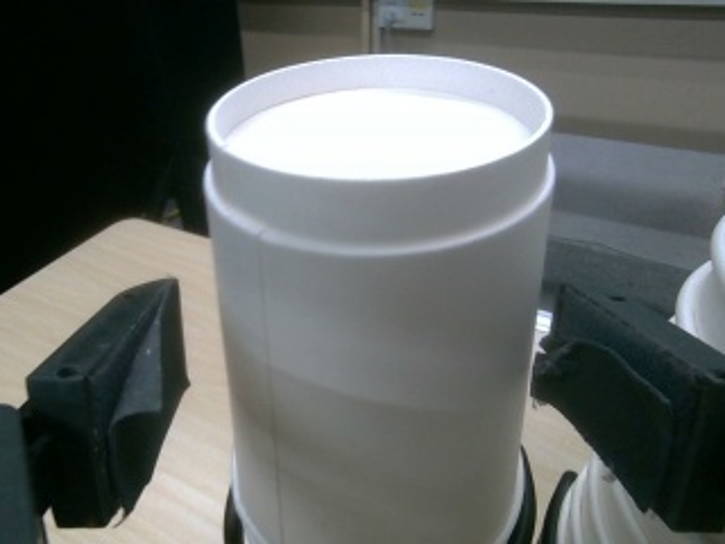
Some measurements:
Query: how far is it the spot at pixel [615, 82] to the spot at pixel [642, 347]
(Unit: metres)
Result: 1.48 m
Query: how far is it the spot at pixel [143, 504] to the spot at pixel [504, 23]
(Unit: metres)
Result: 1.44 m
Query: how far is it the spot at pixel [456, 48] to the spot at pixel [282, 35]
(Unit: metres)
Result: 0.59 m
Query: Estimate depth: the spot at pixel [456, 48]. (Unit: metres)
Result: 1.44 m
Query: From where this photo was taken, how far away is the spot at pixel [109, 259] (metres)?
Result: 0.50 m
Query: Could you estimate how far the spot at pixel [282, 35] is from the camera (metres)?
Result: 1.63 m
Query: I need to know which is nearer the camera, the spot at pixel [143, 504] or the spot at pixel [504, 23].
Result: the spot at pixel [143, 504]
